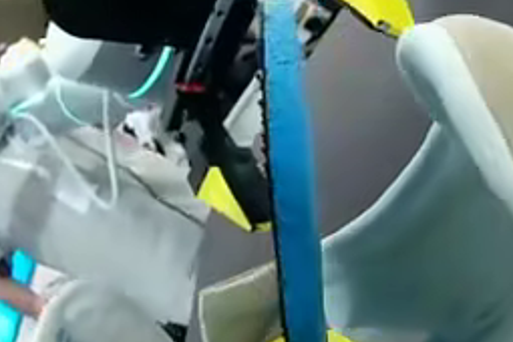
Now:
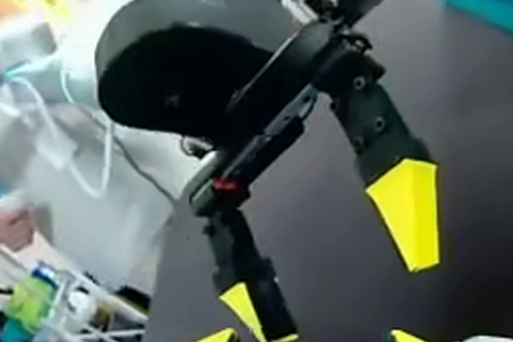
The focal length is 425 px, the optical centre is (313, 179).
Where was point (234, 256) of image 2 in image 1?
[204, 145]
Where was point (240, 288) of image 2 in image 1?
[215, 176]
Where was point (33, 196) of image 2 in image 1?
[61, 244]
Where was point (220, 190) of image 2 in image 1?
[186, 92]
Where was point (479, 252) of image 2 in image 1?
hidden
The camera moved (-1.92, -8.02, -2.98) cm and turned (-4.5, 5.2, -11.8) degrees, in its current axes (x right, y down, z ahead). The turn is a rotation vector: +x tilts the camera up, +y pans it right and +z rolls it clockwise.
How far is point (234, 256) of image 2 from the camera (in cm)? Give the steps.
Same point in image 1: (204, 145)
Lens distortion: small
Without the rotation = (204, 145) rotated by (4.5, -5.2, 11.8) degrees = (174, 83)
Disparity in y = 83 - 256 = -173 px
Pixels from centre = 83 - 179 = -96 px
Depth = (focal length * move down - pixels from centre * move ahead) / disparity = (425 * (-8.02) - (-96) * (-2.98)) / (-173) = (-3408.5 - 286.08) / (-173) = -3694.58 / (-173) = 21.4 cm
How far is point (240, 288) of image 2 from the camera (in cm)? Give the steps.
Same point in image 1: (215, 176)
Lens distortion: small
Without the rotation = (215, 176) rotated by (4.5, -5.2, 11.8) degrees = (179, 118)
Disparity in y = 118 - 288 = -170 px
Pixels from centre = 118 - 179 = -61 px
Depth = (focal length * move down - pixels from centre * move ahead) / disparity = (425 * (-8.02) - (-61) * (-2.98)) / (-170) = (-3408.5 - 181.78) / (-170) = -3590.28 / (-170) = 21.1 cm
